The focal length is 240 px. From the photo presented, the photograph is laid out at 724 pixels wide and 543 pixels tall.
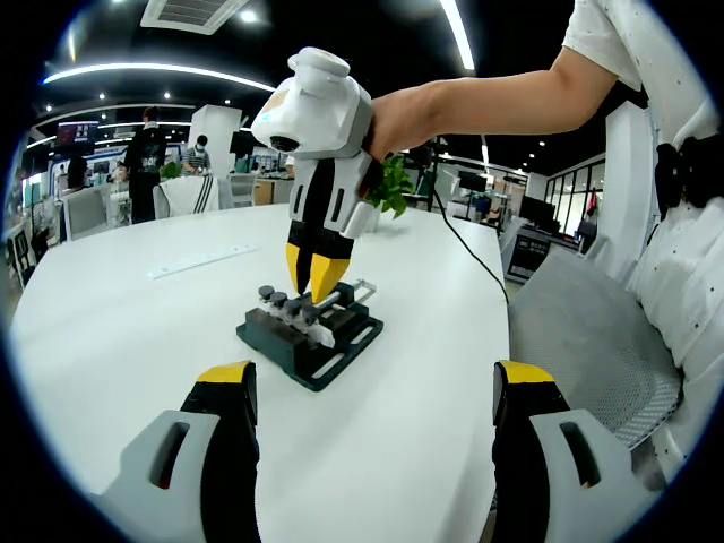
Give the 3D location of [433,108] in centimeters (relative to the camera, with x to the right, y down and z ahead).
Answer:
(5.3, -12.7, 16.3)

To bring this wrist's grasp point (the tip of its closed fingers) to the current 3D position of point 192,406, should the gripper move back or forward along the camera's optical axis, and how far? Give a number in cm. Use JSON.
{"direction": "back", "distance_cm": 6.1}

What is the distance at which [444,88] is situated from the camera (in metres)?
0.155

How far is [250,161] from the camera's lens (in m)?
3.432

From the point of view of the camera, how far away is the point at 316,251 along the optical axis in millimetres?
197

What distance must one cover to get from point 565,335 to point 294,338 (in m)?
0.335

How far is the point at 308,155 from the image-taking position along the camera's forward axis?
183 mm

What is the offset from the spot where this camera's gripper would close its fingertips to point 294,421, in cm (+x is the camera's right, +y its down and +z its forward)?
(-7.0, 8.2, 5.4)

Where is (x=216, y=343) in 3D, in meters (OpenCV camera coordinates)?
(-0.186, 0.099, 0.235)

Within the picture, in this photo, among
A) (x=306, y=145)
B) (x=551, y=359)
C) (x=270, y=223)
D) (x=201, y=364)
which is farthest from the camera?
(x=270, y=223)

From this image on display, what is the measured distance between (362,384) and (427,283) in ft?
1.057

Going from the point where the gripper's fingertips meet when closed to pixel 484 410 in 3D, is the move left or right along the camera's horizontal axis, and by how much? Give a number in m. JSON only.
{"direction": "right", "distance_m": 0.119}

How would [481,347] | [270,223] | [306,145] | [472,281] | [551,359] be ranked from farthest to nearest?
[270,223] > [472,281] > [481,347] > [551,359] > [306,145]

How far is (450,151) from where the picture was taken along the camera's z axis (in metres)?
6.067

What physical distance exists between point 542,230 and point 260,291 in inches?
131.78

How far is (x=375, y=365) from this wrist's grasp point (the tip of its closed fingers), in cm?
15.4

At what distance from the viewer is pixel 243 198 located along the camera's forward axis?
2785 mm

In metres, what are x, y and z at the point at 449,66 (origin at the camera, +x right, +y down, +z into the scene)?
(1.205, -2.954, 2.554)

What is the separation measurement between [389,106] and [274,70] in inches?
191.32

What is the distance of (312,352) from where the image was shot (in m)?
0.232

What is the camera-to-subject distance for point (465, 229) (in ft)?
4.472

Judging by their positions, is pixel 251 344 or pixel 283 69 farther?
pixel 283 69

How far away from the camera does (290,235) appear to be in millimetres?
218

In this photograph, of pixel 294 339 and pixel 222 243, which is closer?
pixel 294 339

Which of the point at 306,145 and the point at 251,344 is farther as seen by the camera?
the point at 251,344

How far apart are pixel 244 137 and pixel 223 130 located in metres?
2.141

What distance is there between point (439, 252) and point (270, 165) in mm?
6289
